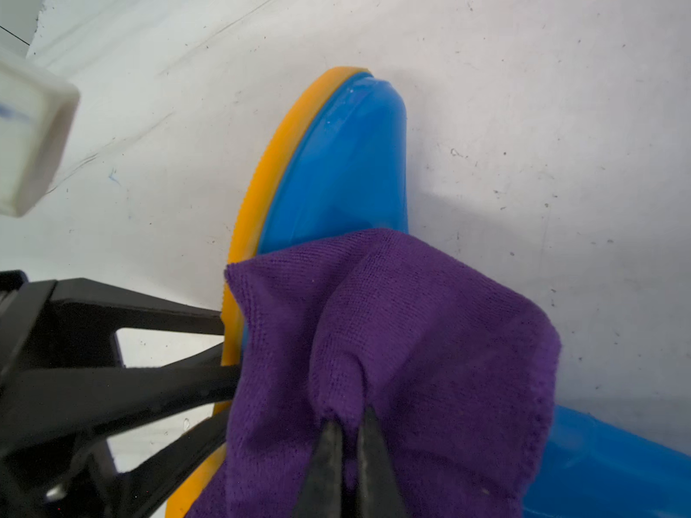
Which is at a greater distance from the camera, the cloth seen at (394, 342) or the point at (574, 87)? the point at (574, 87)
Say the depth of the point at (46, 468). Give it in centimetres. 7.5 centimetres
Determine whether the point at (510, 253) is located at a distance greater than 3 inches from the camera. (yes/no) yes
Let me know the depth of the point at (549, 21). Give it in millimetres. 163 millimetres
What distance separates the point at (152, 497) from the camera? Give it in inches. 4.0 inches
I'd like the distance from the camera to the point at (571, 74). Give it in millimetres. 155 millimetres
